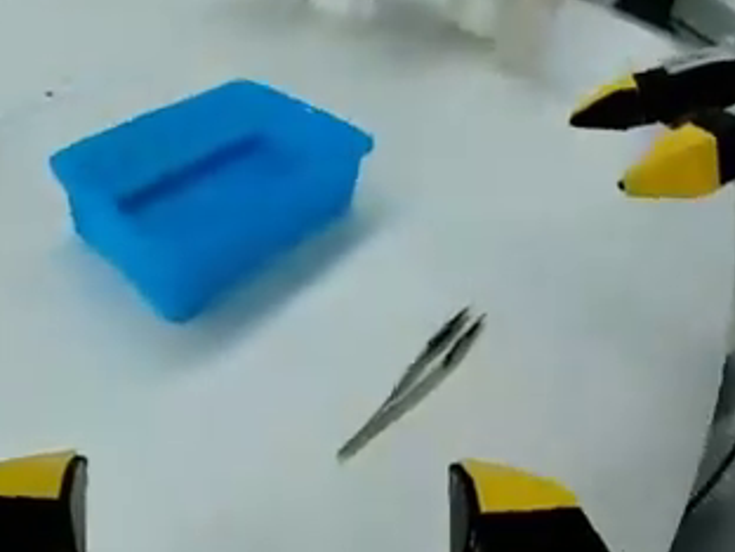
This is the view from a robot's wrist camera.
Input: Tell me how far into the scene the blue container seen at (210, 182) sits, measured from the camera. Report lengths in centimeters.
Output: 32.9
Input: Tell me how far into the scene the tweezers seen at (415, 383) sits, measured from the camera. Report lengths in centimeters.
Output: 25.1
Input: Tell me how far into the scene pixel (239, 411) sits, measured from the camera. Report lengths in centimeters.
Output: 22.0
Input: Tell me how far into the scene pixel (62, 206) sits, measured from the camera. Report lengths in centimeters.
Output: 28.6
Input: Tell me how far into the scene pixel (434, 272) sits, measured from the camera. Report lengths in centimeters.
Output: 31.2
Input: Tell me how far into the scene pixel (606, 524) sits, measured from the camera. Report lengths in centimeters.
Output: 20.9
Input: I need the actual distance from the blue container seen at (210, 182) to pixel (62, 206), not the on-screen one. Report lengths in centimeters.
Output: 10.6
